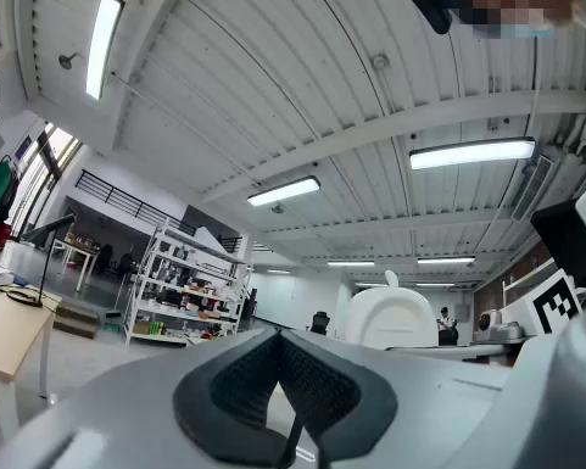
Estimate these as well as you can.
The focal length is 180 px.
For this image, determine the depth of pixel (412, 174).
2.11 m or so.
Give the depth of pixel (386, 148) relative to the camera.
Approximately 1.85 m.
What is the distance between the camera and pixel (272, 79)?
It's about 1.36 m away.
Which is nearest the camera out of pixel (204, 133) and pixel (286, 285)?
Should be pixel (204, 133).
depth of pixel (277, 249) relative to pixel (439, 211), how much more
Pixel (277, 249) sits 2.33 m further back.
How far apart are pixel (277, 249) and pixel (204, 133) in real space, point to point?
Somewhere around 3.45 m.
